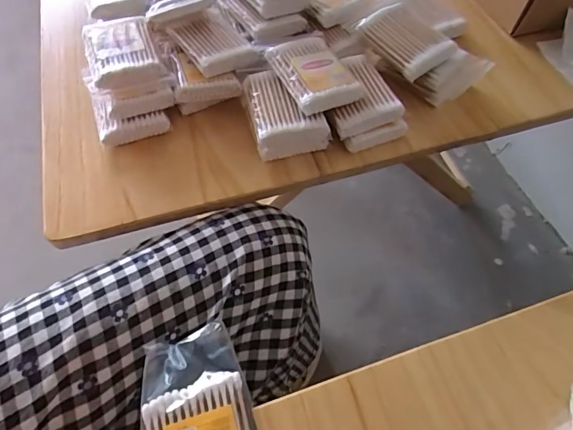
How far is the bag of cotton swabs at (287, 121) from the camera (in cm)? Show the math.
Opposite edges: (270, 70), (296, 155)
Real size ≈ 7.4 cm
Size in pixels = √((296 - 270)² + (155 - 70)²) = 89 px
Focal length ≈ 430 px
Distance = focal length × real size / size in pixels = 430 × 7.4 / 89 = 35.8 cm
